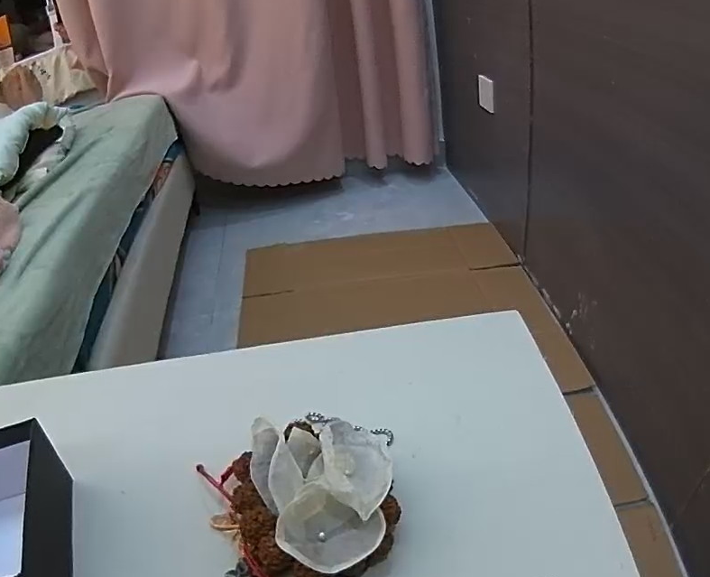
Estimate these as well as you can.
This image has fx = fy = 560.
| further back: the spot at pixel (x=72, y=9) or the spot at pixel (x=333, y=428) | spot at pixel (x=72, y=9) |
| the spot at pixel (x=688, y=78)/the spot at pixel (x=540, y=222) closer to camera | spot at pixel (x=688, y=78) |
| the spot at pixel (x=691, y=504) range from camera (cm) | 65.4 |
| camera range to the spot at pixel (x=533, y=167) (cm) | 117.2 |
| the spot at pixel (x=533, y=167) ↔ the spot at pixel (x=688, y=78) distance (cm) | 58.0 |
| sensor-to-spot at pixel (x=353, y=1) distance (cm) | 148.2 |
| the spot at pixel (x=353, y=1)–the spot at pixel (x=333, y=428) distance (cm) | 151.3 |
